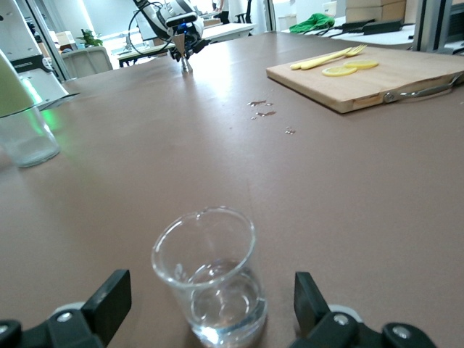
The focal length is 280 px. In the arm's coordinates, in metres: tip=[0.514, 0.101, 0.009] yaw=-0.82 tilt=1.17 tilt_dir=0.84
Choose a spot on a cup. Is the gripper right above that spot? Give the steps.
Cup: at (204, 255)
Going straight down, the gripper lands at: (217, 282)
Error right in the image ≈ -0.013 m
Error up in the image ≈ 0.034 m
Image right, in the arm's axes = (cos(yaw), sin(yaw)) = (cos(-0.82), sin(-0.82)) = (0.682, -0.731)
Image up, in the arm's axes = (-sin(yaw), cos(yaw)) = (0.731, 0.682)
Move = error right × image right + error up × image up = -0.013 × (0.682, -0.731) + 0.034 × (0.731, 0.682) = (0.016, 0.033) m
Goal = tip + move = (0.514, 0.101) + (0.016, 0.033) = (0.530, 0.134) m
Distance to move = √(0.016² + 0.033²) = 0.037 m
Lined up (within 0.02 m)? 0.037 ≥ 0.02, so no
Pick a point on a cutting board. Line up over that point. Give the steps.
Cutting board: at (408, 72)
Going straight down, the gripper lands at: (217, 282)
Error right in the image ≈ 0.283 m
Error up in the image ≈ 0.321 m
Image right, in the arm's axes = (cos(yaw), sin(yaw)) = (cos(-0.82), sin(-0.82)) = (0.682, -0.731)
Image up, in the arm's axes = (-sin(yaw), cos(yaw)) = (0.731, 0.682)
Move = error right × image right + error up × image up = 0.283 × (0.682, -0.731) + 0.321 × (0.731, 0.682) = (0.428, 0.012) m
Goal = tip + move = (0.514, 0.101) + (0.428, 0.012) = (0.942, 0.113) m
Distance to move = √(0.428² + 0.012²) = 0.428 m
Lined up to begin with (within 0.02 m)? 0.428 ≥ 0.02, so no
